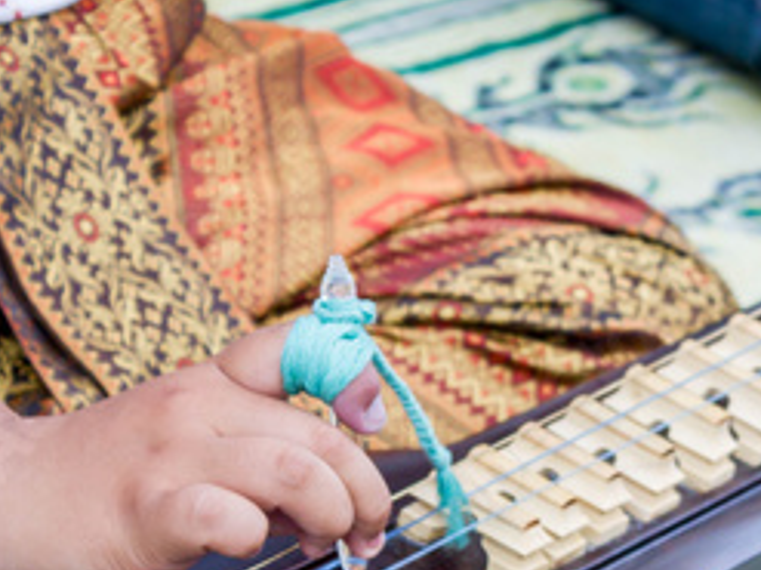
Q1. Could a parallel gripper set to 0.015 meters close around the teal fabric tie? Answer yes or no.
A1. no

